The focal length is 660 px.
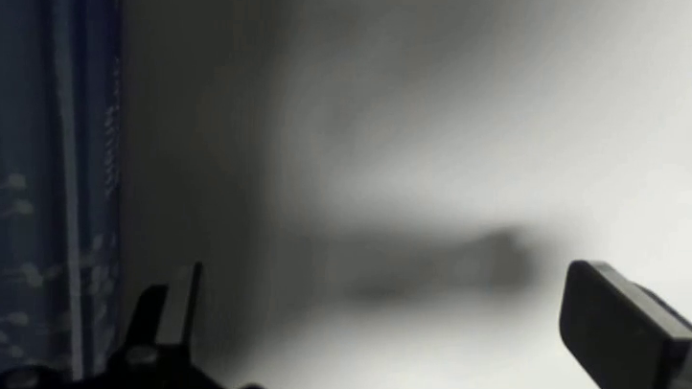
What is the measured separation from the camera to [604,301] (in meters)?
0.151

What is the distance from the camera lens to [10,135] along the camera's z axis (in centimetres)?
11.9

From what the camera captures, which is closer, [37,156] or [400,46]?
[37,156]

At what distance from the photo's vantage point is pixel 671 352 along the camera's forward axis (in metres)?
0.129

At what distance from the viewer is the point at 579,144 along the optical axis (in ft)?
0.561

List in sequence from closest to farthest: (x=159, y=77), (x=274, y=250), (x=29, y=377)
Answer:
(x=29, y=377), (x=159, y=77), (x=274, y=250)

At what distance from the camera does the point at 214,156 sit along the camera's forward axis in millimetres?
163

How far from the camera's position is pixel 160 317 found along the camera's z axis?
0.124 metres

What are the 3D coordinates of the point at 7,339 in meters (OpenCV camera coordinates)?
(-0.078, 0.034, 0.142)

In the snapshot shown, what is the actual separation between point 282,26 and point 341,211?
5.1 centimetres

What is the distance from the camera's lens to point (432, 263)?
0.183 meters

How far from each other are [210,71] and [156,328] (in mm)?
64

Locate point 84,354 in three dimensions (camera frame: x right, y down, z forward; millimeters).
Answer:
(-62, 38, 148)

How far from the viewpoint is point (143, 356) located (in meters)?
0.107

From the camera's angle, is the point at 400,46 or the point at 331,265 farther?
the point at 331,265

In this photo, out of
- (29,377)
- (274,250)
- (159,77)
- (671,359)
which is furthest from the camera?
(274,250)

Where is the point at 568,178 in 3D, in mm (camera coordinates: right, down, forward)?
(55, -4, 175)

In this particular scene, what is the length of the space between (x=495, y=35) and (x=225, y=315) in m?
0.103

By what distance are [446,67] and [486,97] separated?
1.3 centimetres

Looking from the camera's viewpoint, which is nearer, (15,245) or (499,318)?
(15,245)

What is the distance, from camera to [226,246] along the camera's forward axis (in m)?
0.176

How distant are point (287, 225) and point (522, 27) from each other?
0.074 meters

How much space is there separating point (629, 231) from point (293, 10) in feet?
0.346
